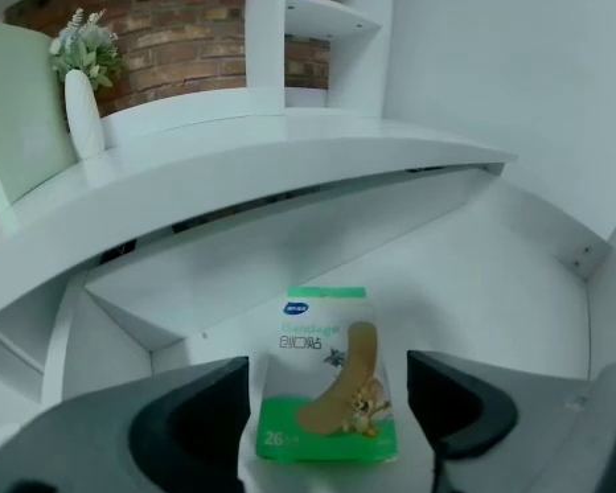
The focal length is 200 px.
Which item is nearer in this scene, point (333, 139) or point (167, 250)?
point (333, 139)

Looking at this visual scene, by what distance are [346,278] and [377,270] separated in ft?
0.11

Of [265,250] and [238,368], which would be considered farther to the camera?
[265,250]

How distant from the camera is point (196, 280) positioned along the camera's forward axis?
4.45 inches

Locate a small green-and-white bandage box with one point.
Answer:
(329,390)

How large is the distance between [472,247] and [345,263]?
0.18 m

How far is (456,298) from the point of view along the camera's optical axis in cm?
15.7

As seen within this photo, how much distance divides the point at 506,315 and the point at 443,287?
0.250ft

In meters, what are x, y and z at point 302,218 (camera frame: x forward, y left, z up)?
(0.131, 0.004, 0.018)

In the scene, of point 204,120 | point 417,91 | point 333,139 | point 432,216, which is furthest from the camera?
point 417,91

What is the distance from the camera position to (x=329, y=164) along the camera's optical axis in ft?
0.23

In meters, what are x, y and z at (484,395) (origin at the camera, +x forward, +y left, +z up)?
(0.034, -0.048, -0.040)

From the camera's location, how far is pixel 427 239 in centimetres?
22.6

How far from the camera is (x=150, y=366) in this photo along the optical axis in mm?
115

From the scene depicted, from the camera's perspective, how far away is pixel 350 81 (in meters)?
0.50

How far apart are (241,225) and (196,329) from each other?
0.303 feet

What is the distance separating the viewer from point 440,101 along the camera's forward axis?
0.55 m

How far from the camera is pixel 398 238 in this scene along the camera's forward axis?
0.746 feet
